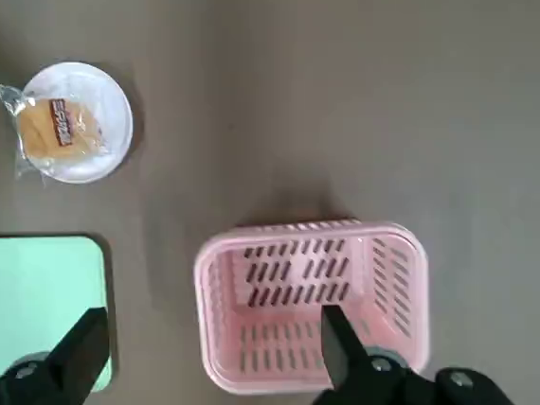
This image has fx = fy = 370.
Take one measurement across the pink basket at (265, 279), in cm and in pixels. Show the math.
Actual size ≈ 27.7 cm
Opposite edges: (198, 315), (427, 298)
Apparent size = √((427 - 198)² + (315 - 298)²) = 230 px
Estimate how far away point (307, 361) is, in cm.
48.8
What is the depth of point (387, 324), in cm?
52.0
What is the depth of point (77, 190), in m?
0.592
